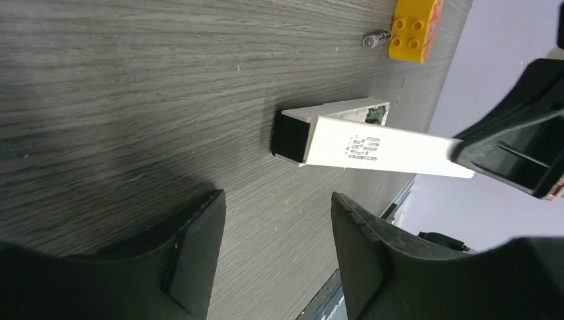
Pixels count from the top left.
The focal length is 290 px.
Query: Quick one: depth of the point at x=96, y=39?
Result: Approx. 8.3 cm
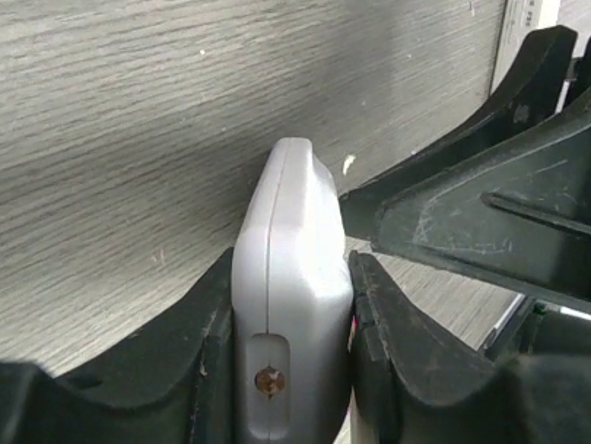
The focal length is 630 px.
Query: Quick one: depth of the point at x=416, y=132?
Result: Approx. 31.4 cm
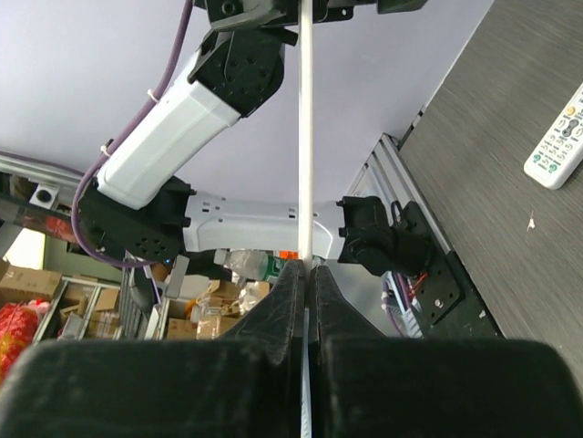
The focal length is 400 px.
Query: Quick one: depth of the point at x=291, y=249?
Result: Approx. 50.5 cm
